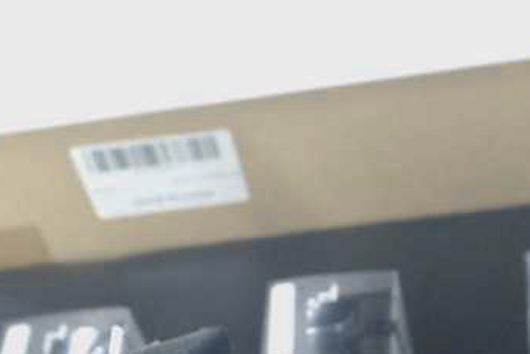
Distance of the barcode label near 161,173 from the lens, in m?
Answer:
0.440 m
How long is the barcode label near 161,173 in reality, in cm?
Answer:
7.2 cm
